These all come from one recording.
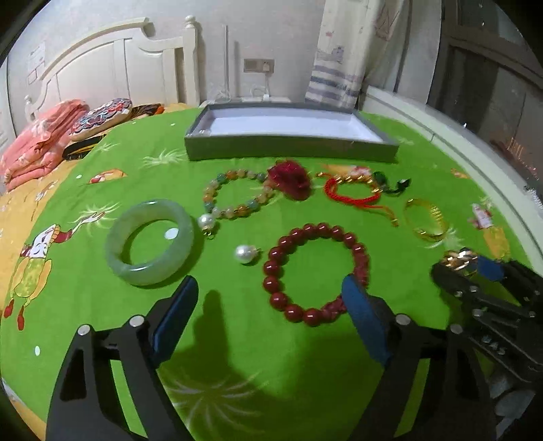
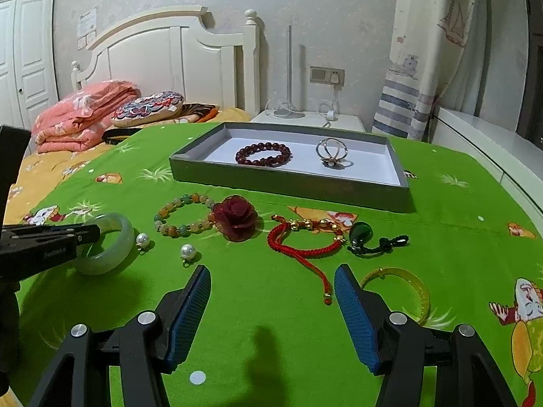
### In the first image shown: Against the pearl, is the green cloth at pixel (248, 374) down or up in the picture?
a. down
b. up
a

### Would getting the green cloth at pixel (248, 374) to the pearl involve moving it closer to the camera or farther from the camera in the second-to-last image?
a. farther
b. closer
a

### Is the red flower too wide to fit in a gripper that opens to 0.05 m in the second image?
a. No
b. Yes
a

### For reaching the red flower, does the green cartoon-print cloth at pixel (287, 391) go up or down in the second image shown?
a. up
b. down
a

